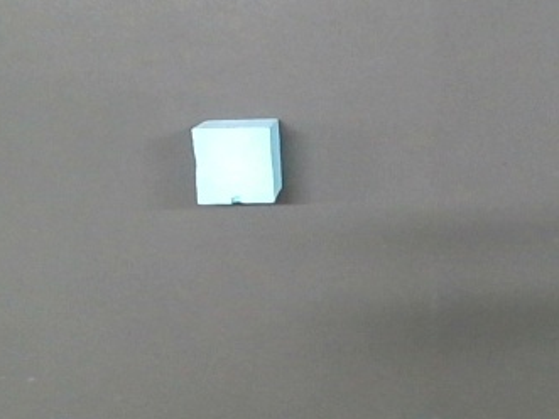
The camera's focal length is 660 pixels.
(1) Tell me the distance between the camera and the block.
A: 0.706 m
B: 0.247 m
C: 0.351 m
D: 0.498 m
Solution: D
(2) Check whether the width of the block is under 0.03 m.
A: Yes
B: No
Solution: B
